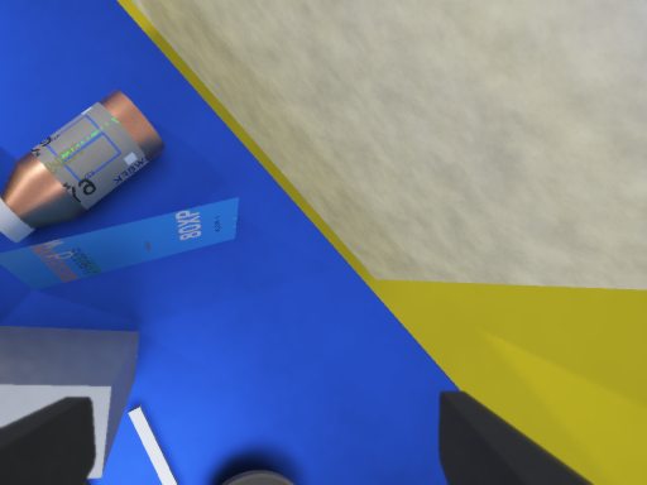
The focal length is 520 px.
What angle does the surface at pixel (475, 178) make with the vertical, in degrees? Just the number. 0
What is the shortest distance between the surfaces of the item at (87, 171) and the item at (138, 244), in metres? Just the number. 0.009
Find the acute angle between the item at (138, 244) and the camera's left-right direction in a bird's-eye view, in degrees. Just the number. 16
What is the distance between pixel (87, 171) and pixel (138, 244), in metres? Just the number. 0.056
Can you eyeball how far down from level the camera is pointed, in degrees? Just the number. 73
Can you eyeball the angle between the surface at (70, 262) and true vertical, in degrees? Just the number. 17
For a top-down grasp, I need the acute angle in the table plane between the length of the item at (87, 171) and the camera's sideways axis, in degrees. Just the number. 42
